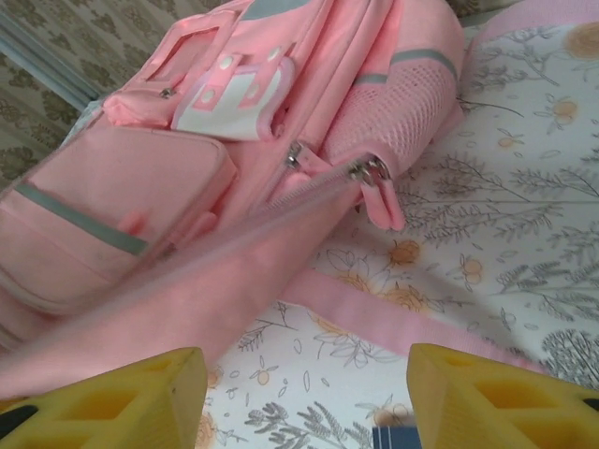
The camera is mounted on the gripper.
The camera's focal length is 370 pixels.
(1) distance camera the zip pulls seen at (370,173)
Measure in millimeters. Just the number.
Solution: 176
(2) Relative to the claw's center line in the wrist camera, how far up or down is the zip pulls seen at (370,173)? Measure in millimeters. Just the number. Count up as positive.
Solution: 19
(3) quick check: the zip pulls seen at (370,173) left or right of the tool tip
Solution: right
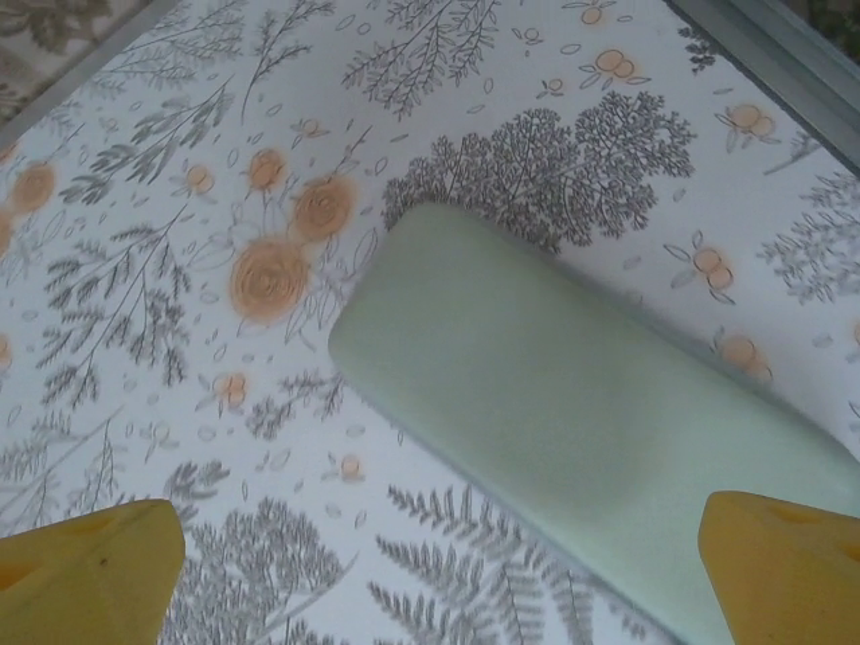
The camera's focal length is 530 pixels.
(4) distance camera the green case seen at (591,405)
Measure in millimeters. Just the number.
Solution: 157
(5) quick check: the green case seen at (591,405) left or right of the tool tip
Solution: right
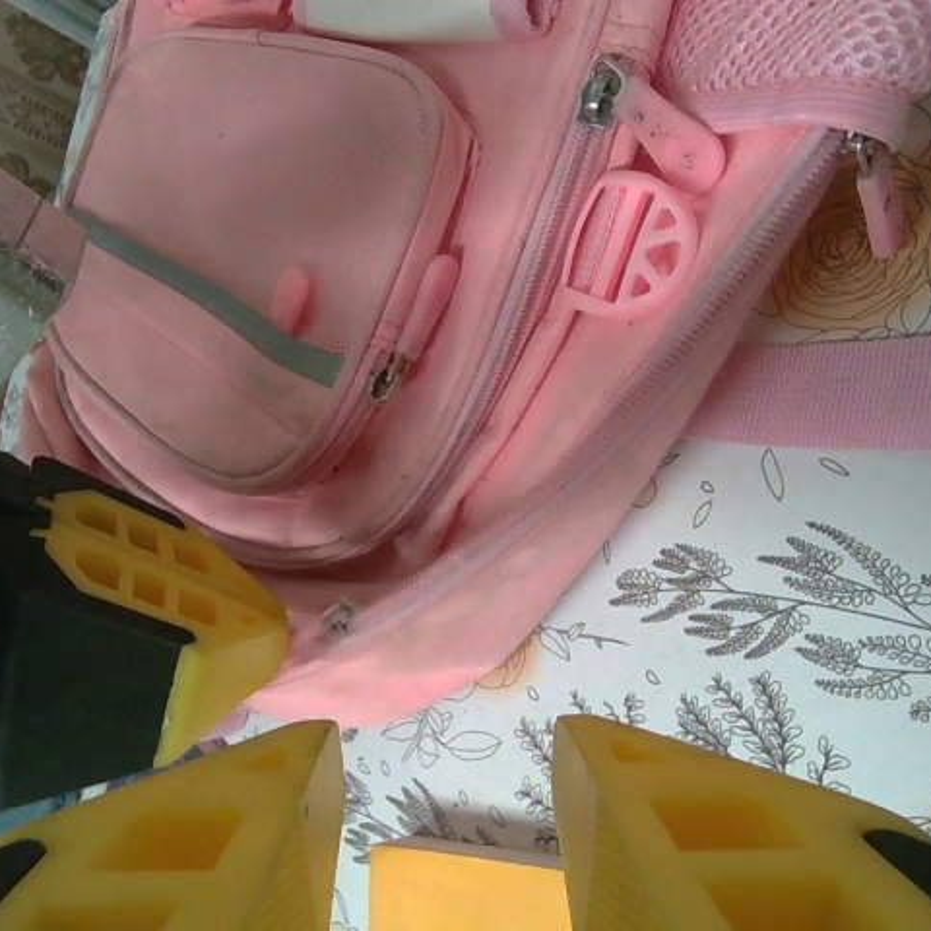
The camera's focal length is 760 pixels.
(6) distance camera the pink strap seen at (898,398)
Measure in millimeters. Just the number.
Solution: 165
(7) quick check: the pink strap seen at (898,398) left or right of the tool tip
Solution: right
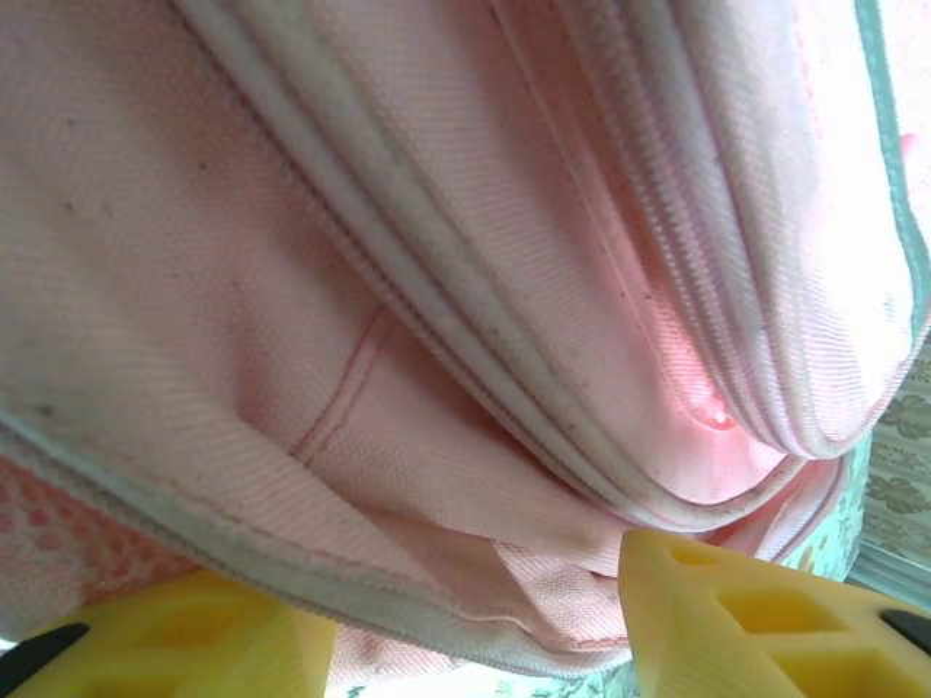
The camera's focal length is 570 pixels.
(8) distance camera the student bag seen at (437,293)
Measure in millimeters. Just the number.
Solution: 74
